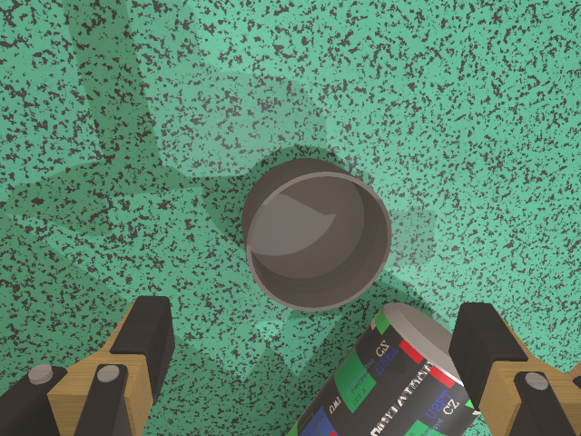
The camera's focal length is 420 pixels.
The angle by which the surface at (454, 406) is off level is 5°.
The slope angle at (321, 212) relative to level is 0°.
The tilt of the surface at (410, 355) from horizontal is 54°.
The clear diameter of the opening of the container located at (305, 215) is 50 millimeters.
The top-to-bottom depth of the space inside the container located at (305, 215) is 23 millimeters.
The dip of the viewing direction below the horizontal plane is 68°.
